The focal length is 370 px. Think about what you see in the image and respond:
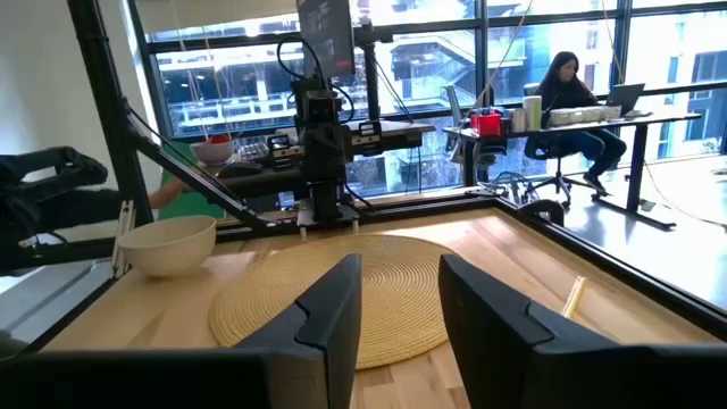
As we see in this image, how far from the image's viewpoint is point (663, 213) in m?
2.722

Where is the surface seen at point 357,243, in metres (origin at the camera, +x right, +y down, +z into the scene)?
(-0.022, 0.063, 0.629)

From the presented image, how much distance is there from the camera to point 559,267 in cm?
50.1

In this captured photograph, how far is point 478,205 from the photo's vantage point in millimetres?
775

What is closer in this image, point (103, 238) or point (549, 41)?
point (103, 238)

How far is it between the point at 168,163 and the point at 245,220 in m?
0.174

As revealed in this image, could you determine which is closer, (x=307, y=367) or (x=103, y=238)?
(x=307, y=367)

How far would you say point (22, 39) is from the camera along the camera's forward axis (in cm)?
246.8

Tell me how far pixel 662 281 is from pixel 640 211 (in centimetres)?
284.1

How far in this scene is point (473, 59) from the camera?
3278 millimetres

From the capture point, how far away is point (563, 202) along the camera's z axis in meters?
3.064

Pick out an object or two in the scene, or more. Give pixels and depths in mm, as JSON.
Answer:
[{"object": "round woven placemat", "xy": [395, 298], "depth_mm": 456}, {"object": "thin yellow stick", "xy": [573, 298], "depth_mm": 424}, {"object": "pale bowl", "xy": [168, 245], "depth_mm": 542}]

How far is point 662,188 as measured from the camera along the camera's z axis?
3219 millimetres

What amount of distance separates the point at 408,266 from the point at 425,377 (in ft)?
0.705

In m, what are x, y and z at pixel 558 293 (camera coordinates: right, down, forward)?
(0.224, 0.104, 0.440)

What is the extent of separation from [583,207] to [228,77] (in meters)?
3.147

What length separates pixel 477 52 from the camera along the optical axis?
327.9 cm

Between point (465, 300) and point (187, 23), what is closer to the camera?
point (465, 300)
